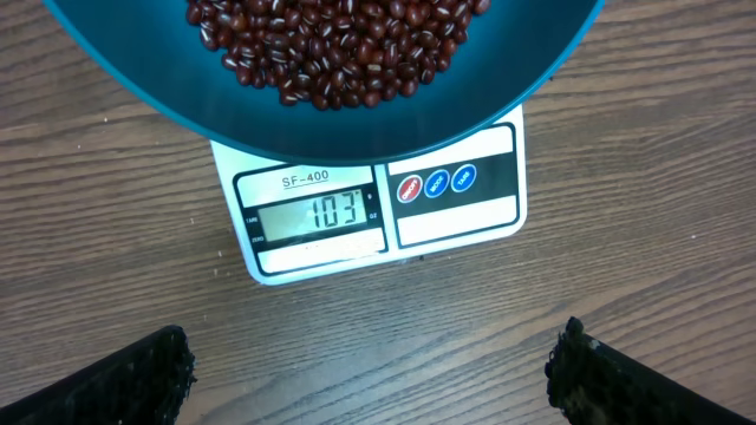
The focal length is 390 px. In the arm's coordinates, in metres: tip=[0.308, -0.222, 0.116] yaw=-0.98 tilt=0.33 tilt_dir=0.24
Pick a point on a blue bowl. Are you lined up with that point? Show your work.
Blue bowl: pixel (135, 33)
Spot straight below the gripper: (353, 246)
Offset right in the image ≈ -0.070 m
Offset up in the image ≈ 0.084 m
Image right, in the arm's axes = (cos(yaw), sin(yaw)) = (cos(-0.98), sin(-0.98)) = (0.557, -0.830)
Image up, in the arm's axes = (-sin(yaw), cos(yaw)) = (0.830, 0.557)
Move = offset right * image right + offset up * image up = -0.070 * (0.557, -0.830) + 0.084 * (0.830, 0.557) = (0.031, 0.105) m
New position = tip + move = (0.308, -0.222) + (0.031, 0.105) = (0.339, -0.117) m
Length of the move = sqrt(0.031^2 + 0.105^2) = 0.109 m
Lined up (within 0.02 m)? 0.109 >= 0.02, so no
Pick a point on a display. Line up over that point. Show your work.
Display: pixel (308, 216)
Spot straight below the gripper: (353, 246)
Offset right in the image ≈ -0.023 m
Offset up in the image ≈ 0.016 m
Image right, in the arm's axes = (cos(yaw), sin(yaw)) = (cos(-0.98), sin(-0.98)) = (0.557, -0.830)
Image up, in the arm's axes = (-sin(yaw), cos(yaw)) = (0.830, 0.557)
Move = offset right * image right + offset up * image up = -0.023 * (0.557, -0.830) + 0.016 * (0.830, 0.557) = (0.000, 0.028) m
New position = tip + move = (0.308, -0.222) + (0.000, 0.028) = (0.308, -0.194) m
Length of the move = sqrt(0.000^2 + 0.028^2) = 0.028 m
Lined up already (within 0.02 m)? 0.028 >= 0.02, so no
